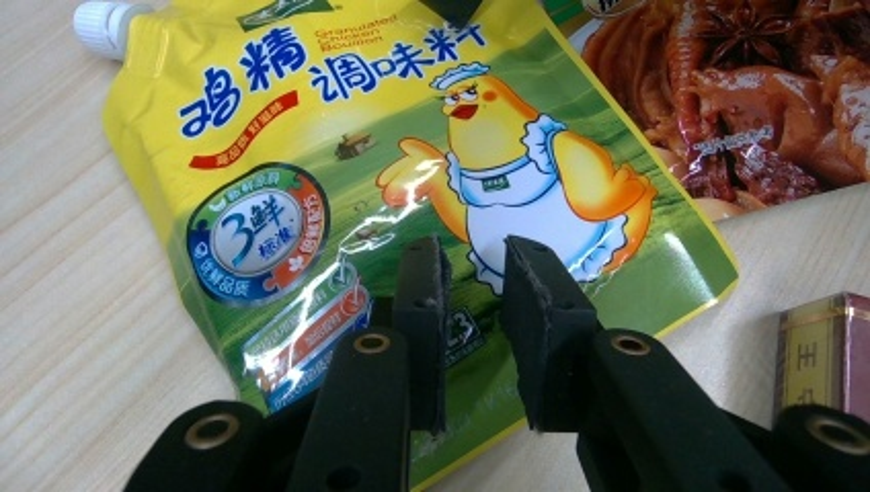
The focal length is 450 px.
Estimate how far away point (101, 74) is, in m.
0.17
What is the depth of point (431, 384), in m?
0.07
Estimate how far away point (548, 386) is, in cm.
7.4
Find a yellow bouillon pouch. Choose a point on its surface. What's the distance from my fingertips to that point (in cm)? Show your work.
Where the fingertips would meet: pixel (472, 275), depth ~ 11.4 cm
Yellow bouillon pouch: pixel (333, 128), depth ~ 12.9 cm
Ahead = object depth - fingertip depth = 12.9 - 11.4 = 1.5 cm
Right of the fingertips ~ -3.9 cm
Down from the fingertips ~ -4.2 cm
Distance = sqrt(ahead**2 + right**2 + down**2) = sqrt(1.5**2 + (-3.9)**2 + (-4.2)**2) = 5.9 cm
